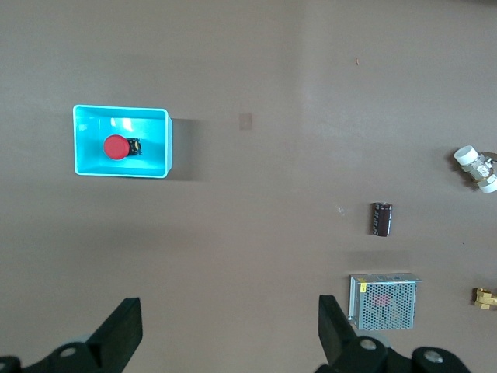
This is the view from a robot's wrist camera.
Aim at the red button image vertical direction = up
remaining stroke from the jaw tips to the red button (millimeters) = 304
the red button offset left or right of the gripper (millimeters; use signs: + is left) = +195
